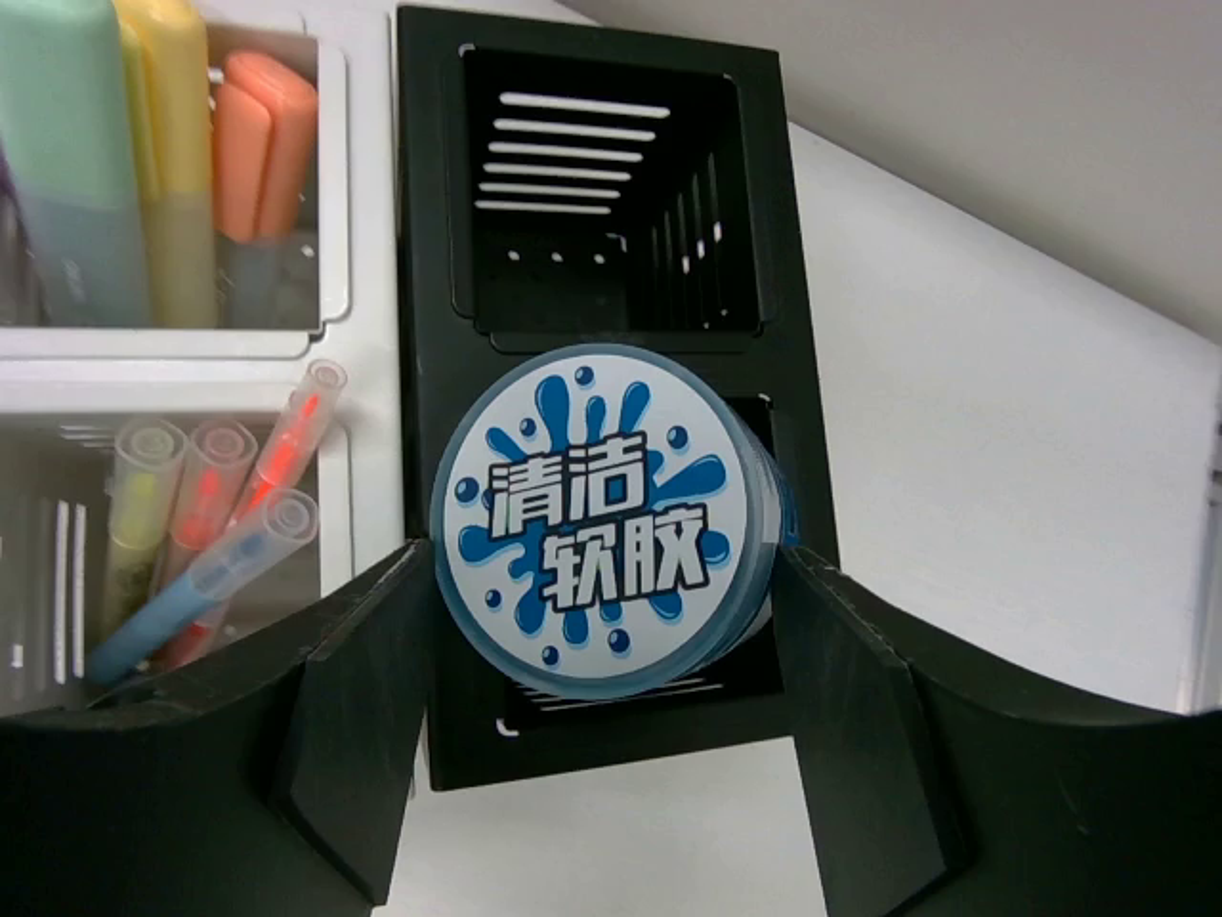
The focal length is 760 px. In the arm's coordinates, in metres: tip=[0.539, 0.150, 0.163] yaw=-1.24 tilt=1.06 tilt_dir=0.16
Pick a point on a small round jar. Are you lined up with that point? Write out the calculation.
Small round jar: at (608, 518)
Spot straight below the gripper: (604, 560)
Gap right in the image ≈ -0.002 m
Gap up in the image ≈ 0.008 m
Image right, in the arm's axes = (cos(yaw), sin(yaw)) = (cos(-1.24), sin(-1.24)) = (0.325, -0.946)
Image up, in the arm's axes = (-sin(yaw), cos(yaw)) = (0.946, 0.325)
Move = gap right · image right + gap up · image up = -0.002 · (0.325, -0.946) + 0.008 · (0.946, 0.325) = (0.007, 0.004) m
Goal = tip + move = (0.539, 0.150) + (0.007, 0.004) = (0.546, 0.154) m
Distance to move = √(0.007² + 0.004²) = 0.008 m
Lined up (within 0.02 m)? 0.008 < 0.02, so yes
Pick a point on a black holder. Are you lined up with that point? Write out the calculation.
Black holder: at (762, 230)
Spot straight below the gripper: (604, 560)
Gap right in the image ≈ 0.053 m
Gap up in the image ≈ 0.091 m
Image right, in the arm's axes = (cos(yaw), sin(yaw)) = (cos(-1.24), sin(-1.24)) = (0.325, -0.946)
Image up, in the arm's axes = (-sin(yaw), cos(yaw)) = (0.946, 0.325)
Move = gap right · image right + gap up · image up = 0.053 · (0.325, -0.946) + 0.091 · (0.946, 0.325) = (0.103, -0.021) m
Goal = tip + move = (0.539, 0.150) + (0.103, -0.021) = (0.642, 0.129) m
Distance to move = √(0.103² + (-0.021)²) = 0.105 m
Lined up (within 0.02 m)? 0.105 ≥ 0.02, so no
